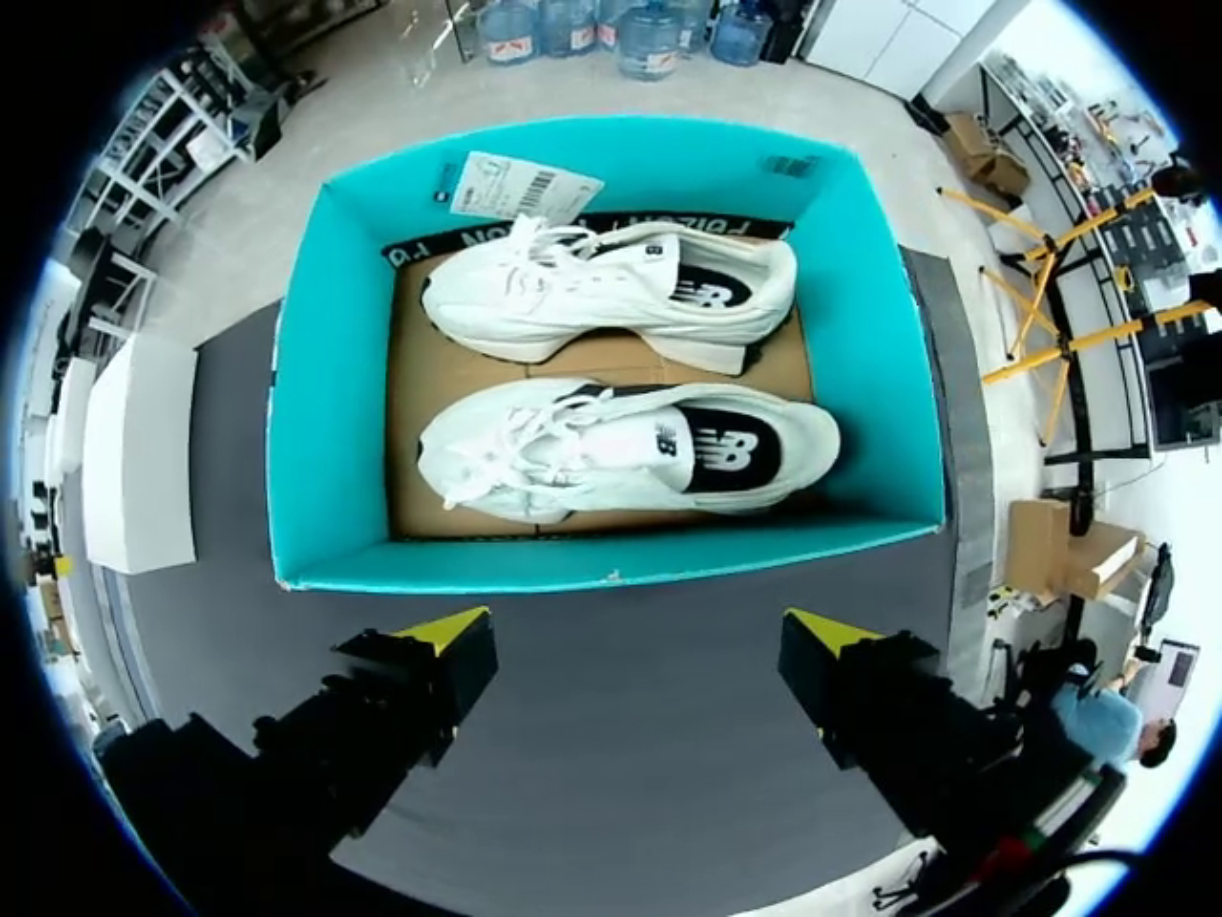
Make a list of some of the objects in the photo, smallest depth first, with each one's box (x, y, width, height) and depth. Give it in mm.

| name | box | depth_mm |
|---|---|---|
| white sneaker | [418, 378, 422, 145] | 239 |
| teal shoe box | [265, 117, 680, 477] | 249 |
| white sneaker | [422, 216, 374, 158] | 294 |
| cardboard box | [386, 256, 427, 283] | 315 |

